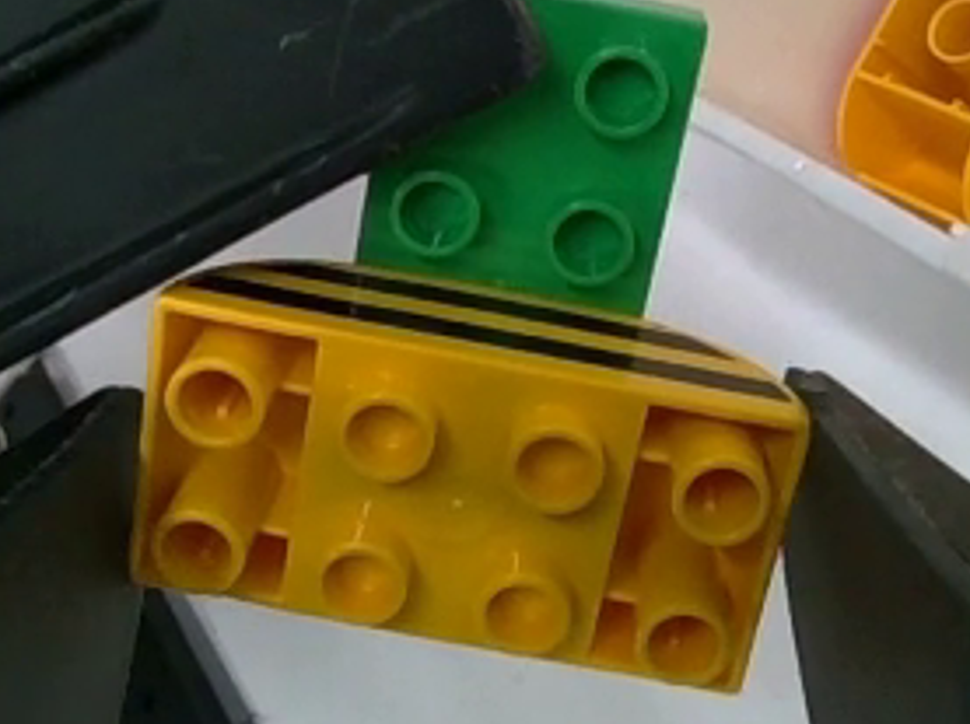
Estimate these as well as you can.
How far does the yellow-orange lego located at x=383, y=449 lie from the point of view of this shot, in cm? 12.4 centimetres or so.
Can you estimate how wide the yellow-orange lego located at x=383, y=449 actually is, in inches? That'd be about 1.3 inches.
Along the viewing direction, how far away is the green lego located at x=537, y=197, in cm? I'd estimate 14.2 centimetres.
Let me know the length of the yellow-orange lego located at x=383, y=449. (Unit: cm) Probably 5.9 centimetres.
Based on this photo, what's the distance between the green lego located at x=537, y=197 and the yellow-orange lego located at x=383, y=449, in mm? approx 33 millimetres
